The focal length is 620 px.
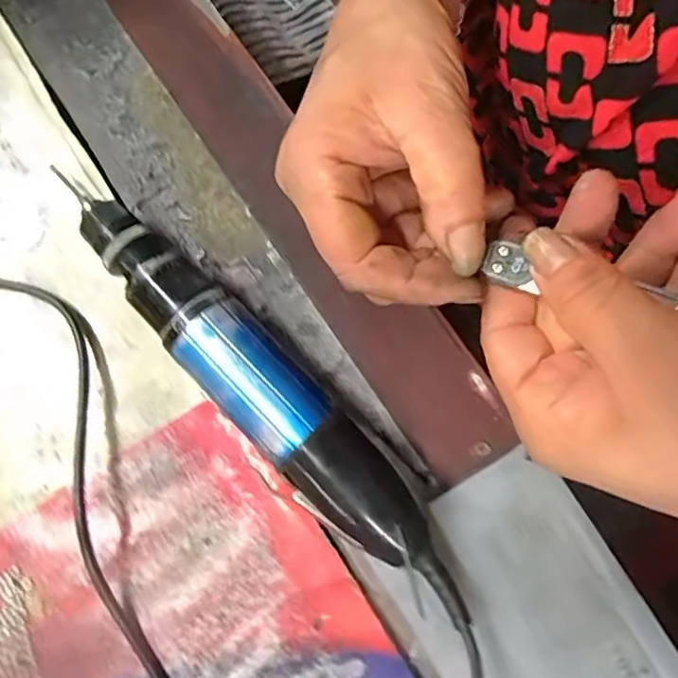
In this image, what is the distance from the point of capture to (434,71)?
0.20m

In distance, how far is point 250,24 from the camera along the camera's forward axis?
92.7 cm

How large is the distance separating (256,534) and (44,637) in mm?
103

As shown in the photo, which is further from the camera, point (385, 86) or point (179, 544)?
point (179, 544)

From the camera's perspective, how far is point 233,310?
27.6 cm

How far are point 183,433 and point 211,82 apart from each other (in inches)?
7.21

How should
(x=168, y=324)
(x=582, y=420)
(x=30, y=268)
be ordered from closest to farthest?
1. (x=582, y=420)
2. (x=168, y=324)
3. (x=30, y=268)

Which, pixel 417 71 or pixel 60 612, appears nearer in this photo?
pixel 417 71

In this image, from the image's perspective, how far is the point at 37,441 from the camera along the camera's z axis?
11.54 inches

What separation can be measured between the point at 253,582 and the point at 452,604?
0.09 meters

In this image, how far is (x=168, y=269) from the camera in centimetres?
27.6

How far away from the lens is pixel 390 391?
0.30m

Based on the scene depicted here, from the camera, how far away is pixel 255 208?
1.048ft

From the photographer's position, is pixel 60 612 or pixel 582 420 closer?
pixel 582 420

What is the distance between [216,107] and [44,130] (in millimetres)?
90

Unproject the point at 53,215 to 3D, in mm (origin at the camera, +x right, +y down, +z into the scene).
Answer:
(-144, -62, 310)

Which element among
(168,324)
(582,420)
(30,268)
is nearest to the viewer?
(582,420)

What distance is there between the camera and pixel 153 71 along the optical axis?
0.33 metres

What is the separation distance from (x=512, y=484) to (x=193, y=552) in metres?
0.15

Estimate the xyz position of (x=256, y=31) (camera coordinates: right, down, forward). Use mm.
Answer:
(-124, -461, 923)

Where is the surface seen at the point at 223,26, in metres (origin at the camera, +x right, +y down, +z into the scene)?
(-0.064, -0.171, 0.337)

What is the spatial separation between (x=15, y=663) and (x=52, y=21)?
324 millimetres

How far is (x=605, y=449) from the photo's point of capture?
17.7cm
